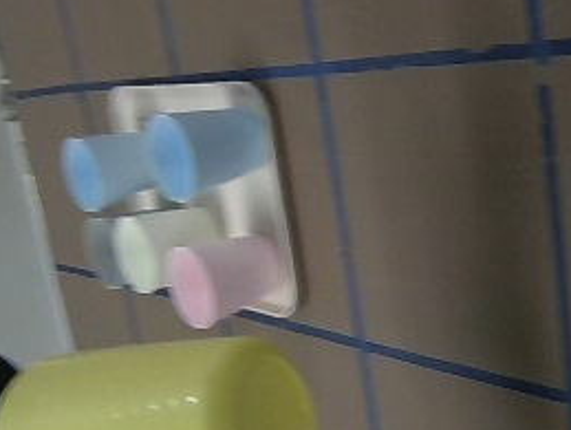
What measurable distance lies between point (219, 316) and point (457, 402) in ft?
0.780

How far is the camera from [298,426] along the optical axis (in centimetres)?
36.2

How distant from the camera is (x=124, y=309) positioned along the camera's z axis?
51.53 inches

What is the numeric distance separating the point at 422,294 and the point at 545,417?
14.0cm

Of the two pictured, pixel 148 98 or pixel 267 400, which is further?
pixel 148 98

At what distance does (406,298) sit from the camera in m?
0.813

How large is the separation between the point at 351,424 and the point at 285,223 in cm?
19.3

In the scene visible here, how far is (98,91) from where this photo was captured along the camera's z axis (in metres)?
1.192

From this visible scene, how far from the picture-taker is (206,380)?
34.5cm

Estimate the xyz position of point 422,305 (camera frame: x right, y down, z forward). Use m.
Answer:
(0.107, 0.071, 0.799)

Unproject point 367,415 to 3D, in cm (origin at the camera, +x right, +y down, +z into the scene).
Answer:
(7.2, 17.9, 90.6)

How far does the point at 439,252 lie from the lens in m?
0.764

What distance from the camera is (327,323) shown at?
919 mm

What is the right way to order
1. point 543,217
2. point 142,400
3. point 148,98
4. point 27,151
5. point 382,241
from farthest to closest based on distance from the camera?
point 27,151 → point 148,98 → point 382,241 → point 543,217 → point 142,400

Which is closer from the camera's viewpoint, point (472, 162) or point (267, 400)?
point (267, 400)

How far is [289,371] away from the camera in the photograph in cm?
36.8

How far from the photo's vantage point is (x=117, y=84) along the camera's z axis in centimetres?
114.9

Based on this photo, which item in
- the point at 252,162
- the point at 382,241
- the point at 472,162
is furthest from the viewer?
the point at 252,162

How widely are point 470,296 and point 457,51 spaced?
17.9cm

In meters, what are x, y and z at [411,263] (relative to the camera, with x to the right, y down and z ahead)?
(0.098, 0.038, 0.796)

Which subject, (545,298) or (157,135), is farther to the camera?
(157,135)

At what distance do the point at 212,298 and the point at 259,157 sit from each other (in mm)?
131

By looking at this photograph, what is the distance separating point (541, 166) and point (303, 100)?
0.264 metres
